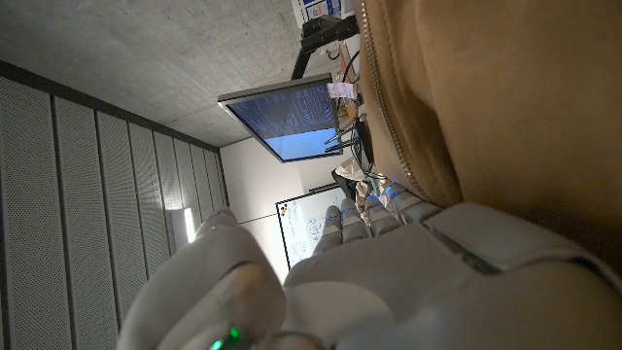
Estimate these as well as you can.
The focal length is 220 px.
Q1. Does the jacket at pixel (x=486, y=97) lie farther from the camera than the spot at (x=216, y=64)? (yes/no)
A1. No.

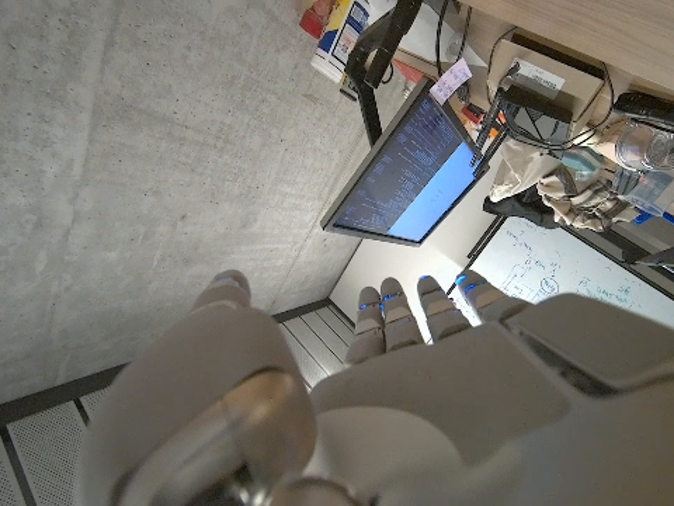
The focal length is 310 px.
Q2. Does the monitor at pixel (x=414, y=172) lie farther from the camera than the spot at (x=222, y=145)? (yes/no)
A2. No.

